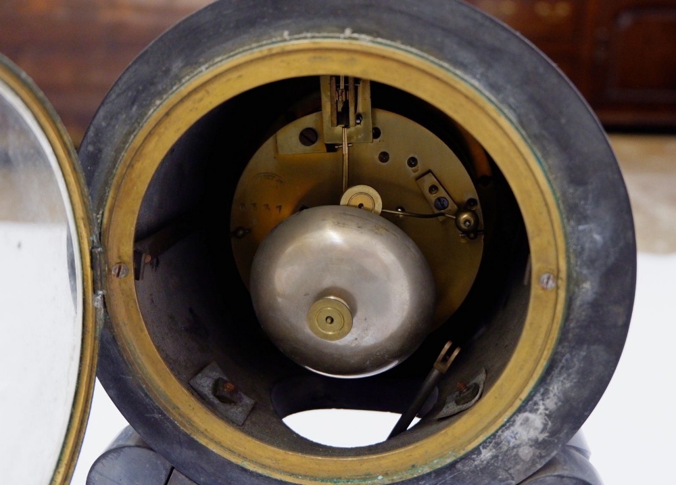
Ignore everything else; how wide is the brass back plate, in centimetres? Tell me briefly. In reality, the brass back plate is 8.7 centimeters wide.
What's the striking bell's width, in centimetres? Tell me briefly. The striking bell is roughly 6.1 centimeters across.
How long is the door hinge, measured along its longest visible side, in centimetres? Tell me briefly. In real life, the door hinge is about 2.4 centimeters long.
